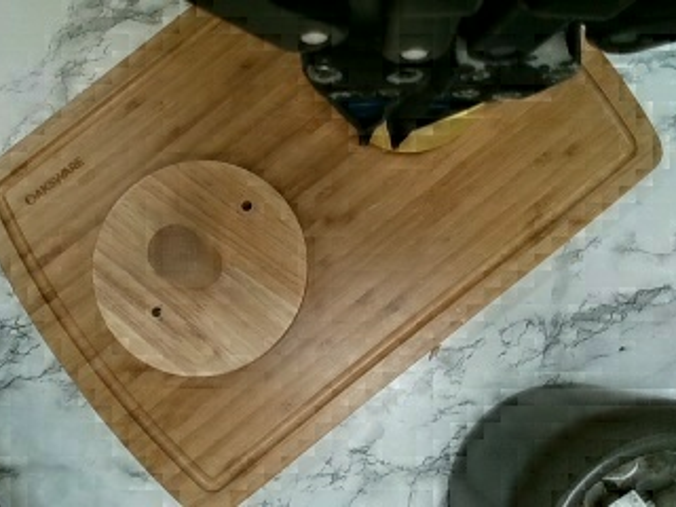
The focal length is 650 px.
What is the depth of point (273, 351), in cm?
43.6
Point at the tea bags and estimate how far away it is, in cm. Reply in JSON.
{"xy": [651, 480], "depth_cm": 29.5}
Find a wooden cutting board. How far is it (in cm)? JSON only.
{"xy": [398, 275], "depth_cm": 43.9}
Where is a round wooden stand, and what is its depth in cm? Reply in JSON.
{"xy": [199, 267], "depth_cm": 38.0}
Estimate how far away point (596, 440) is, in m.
0.30
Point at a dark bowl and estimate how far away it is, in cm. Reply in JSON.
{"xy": [537, 438], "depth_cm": 32.8}
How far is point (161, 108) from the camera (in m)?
0.47
